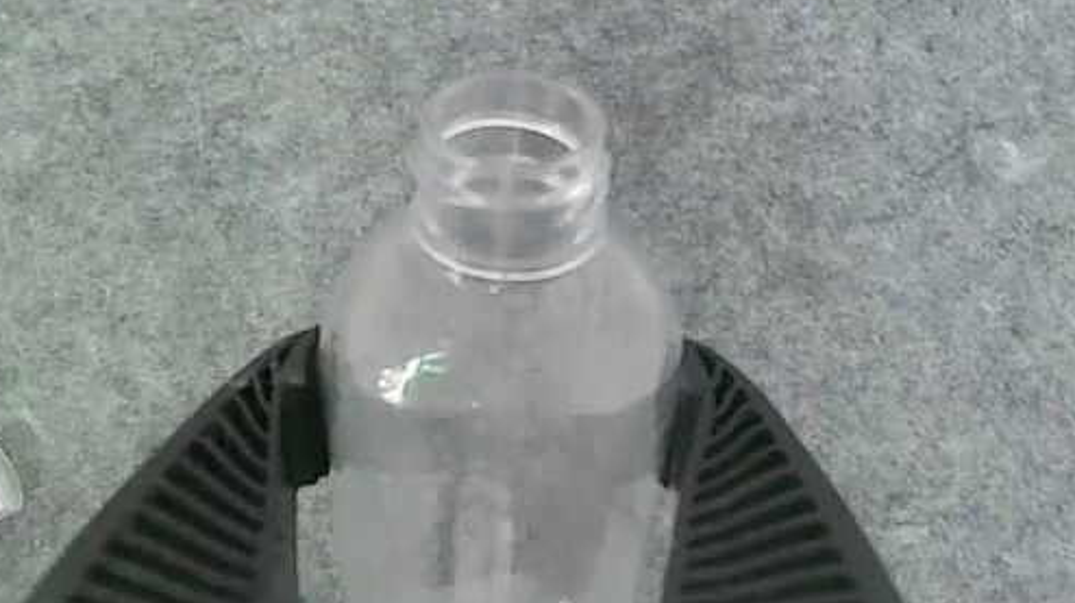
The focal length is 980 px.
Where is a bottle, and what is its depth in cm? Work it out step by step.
Position in the image: (501, 340)
Opposite edges: (327, 401), (666, 401)
Size in the image = 666 - 327 = 339 px
Real size ≈ 4.2 cm
Depth = focal length * real size / size in the image = 980 * 4.2 / 339 = 12.1 cm
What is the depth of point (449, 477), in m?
0.120
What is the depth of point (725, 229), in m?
0.281
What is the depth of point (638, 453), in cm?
12.2
